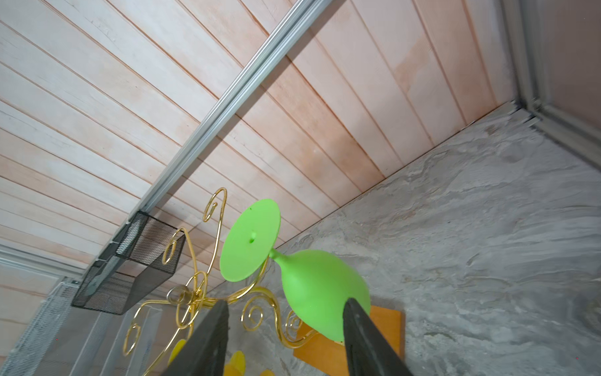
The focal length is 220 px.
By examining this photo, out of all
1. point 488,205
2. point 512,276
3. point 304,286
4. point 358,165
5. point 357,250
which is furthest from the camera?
point 358,165

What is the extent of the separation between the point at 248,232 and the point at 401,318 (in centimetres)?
31.8

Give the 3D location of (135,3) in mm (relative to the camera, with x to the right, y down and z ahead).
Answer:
(-246, -259, 309)

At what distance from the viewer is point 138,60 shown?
0.357 metres

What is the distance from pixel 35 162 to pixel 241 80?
0.521m

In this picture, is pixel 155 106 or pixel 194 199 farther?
pixel 194 199

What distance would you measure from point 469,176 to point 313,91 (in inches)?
12.59

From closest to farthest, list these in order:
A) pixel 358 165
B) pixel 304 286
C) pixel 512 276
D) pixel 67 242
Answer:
pixel 304 286
pixel 512 276
pixel 358 165
pixel 67 242

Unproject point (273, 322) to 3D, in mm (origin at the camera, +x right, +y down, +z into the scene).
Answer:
(-71, 320, 566)

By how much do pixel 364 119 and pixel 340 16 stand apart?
18.1 centimetres

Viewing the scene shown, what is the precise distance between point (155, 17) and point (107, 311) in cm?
73.3

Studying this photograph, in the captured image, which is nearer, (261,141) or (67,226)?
(261,141)

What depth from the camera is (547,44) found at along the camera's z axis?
1.189 ft

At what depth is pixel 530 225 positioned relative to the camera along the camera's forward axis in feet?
1.123

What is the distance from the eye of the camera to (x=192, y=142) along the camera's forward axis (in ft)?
1.343

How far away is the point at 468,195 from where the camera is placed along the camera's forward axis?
0.412 metres

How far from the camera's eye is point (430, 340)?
1.153 feet

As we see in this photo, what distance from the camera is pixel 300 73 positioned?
0.397m

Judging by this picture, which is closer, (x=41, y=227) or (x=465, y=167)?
(x=465, y=167)

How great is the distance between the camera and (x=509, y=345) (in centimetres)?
30.2

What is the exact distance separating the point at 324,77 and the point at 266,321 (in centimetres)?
56.2

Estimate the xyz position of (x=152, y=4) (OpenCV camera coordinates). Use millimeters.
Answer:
(-222, -258, 313)

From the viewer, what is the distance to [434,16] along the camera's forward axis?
362 mm
